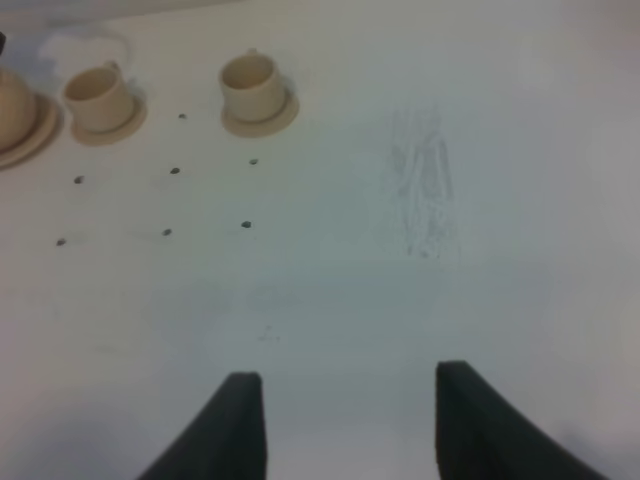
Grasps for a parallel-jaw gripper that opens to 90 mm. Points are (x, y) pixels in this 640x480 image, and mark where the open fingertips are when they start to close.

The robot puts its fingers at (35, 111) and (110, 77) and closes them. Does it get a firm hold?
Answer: No

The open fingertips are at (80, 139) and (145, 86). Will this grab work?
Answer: Yes

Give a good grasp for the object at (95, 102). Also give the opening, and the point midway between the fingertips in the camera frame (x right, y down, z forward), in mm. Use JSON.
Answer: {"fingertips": [[65, 127], [143, 92]], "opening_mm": 78, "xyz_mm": [-205, -124, 578]}

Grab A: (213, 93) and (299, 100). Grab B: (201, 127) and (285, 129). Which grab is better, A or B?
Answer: A

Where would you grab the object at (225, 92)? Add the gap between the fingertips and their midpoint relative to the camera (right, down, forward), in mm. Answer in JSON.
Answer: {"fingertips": [[213, 109], [296, 85]], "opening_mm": 78, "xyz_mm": [-61, -131, 554]}

